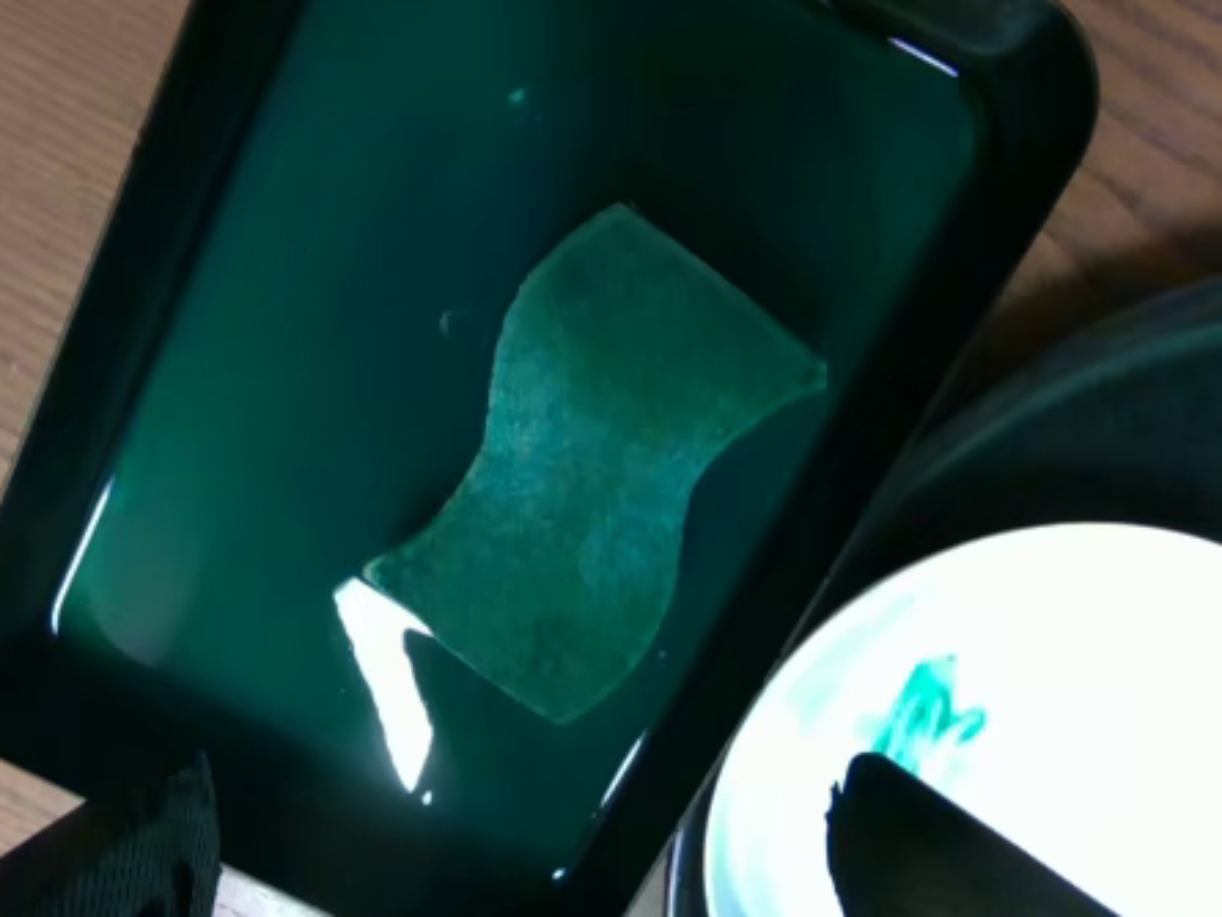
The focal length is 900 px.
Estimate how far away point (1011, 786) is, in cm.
25.8
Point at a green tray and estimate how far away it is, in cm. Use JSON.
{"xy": [394, 130], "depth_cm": 23.5}
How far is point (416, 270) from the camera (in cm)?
24.1
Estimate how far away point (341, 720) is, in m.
0.267
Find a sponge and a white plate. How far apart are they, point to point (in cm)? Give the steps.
Sponge: pixel (649, 363), depth: about 23.3 cm
White plate: pixel (1157, 715), depth: about 25.1 cm
Difference across the image: about 17.6 cm
Depth difference = 25.1 - 23.3 = 1.8 cm
Distance = sqrt(difference across the image^2 + depth difference^2) = sqrt(17.6^2 + 1.8^2) = 17.7 cm
